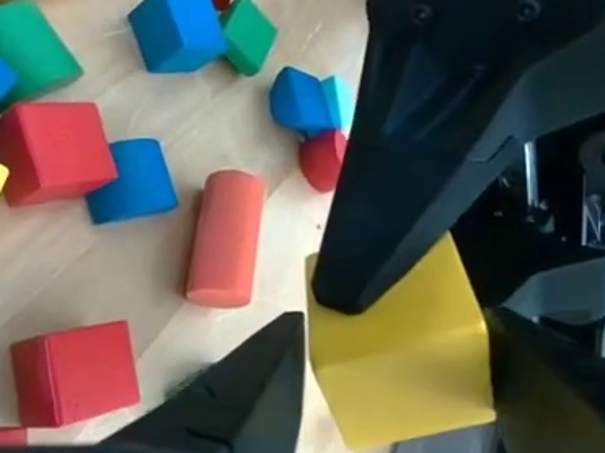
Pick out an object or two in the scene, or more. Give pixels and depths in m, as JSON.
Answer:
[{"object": "cube", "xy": [400, 349], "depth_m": 0.089}]

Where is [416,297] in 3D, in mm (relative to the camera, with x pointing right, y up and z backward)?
(21, -13, -95)

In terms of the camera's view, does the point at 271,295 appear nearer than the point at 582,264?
No

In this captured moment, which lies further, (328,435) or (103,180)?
(328,435)

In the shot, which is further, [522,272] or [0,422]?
[0,422]

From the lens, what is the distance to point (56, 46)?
20.9cm

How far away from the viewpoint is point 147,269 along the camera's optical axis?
9.40 inches

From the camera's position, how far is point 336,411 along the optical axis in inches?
3.82

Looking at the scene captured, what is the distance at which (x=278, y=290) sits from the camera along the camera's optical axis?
29.5 cm

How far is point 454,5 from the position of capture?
11.2 centimetres

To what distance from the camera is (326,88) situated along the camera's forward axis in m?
0.33

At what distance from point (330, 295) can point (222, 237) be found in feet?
0.49

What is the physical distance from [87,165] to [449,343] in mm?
157

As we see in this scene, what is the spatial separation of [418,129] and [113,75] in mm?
183

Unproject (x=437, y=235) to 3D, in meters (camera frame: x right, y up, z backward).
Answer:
(0.026, -0.002, -0.100)

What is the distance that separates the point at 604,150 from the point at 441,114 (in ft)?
0.21

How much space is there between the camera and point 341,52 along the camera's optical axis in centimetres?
40.0

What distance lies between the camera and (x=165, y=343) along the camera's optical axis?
23.6cm
